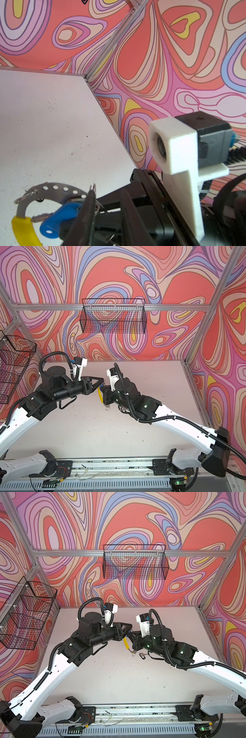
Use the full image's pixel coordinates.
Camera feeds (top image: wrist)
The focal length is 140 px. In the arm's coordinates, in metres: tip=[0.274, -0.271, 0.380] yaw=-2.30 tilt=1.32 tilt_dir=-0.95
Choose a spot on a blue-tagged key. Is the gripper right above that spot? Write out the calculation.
Blue-tagged key: pixel (59, 215)
Going straight down, the gripper lands at: (74, 214)
Offset right in the picture ≈ -0.011 m
Offset up in the picture ≈ -0.002 m
Picture right, in the arm's axes = (cos(yaw), sin(yaw)) = (cos(-2.30), sin(-2.30)) = (-0.666, -0.746)
Picture up, in the arm's axes = (-sin(yaw), cos(yaw)) = (0.746, -0.666)
Move = offset right × picture right + offset up × picture up = -0.011 × (-0.666, -0.746) + (-0.002) × (0.746, -0.666) = (0.006, 0.010) m
Target = tip + move = (0.274, -0.271) + (0.006, 0.010) = (0.280, -0.261) m
Distance to move = √(0.006² + 0.010²) = 0.012 m
Lined up (within 0.02 m)? 0.012 < 0.02, so yes
